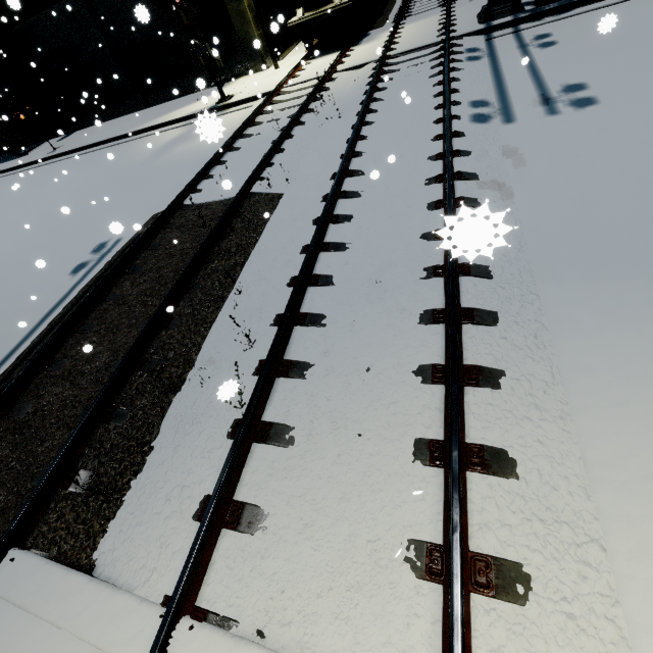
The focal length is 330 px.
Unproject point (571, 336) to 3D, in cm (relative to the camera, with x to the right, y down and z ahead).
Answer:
(261, 10, 347)

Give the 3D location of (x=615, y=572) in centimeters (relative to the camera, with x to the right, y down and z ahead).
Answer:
(203, 173, 230)

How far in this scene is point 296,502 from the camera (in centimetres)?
300

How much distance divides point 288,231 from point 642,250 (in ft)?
16.7

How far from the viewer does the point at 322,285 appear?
482 cm

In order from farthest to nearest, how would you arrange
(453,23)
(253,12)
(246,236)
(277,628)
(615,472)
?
(253,12) → (453,23) → (246,236) → (615,472) → (277,628)

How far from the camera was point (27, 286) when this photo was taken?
27.6 feet

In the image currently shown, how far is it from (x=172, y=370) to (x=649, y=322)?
18.8 feet

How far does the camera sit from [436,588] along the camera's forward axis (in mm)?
2346

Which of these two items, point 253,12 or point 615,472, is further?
point 253,12

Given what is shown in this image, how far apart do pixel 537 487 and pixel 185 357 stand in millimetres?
4473

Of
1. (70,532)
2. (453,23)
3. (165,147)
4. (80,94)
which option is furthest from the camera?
(80,94)

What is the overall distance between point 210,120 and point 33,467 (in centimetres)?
493

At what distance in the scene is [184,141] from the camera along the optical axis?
13.2 m

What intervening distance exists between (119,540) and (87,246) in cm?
844

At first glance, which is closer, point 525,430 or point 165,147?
point 525,430

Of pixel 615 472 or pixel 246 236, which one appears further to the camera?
pixel 246 236

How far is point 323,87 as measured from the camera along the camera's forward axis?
1134cm

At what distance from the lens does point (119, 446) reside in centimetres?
407

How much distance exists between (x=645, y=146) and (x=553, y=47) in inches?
228

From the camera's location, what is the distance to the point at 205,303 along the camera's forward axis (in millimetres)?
5555

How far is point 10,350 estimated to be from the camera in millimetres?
6590

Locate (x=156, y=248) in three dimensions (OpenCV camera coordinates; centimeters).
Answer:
(-385, -177, 741)
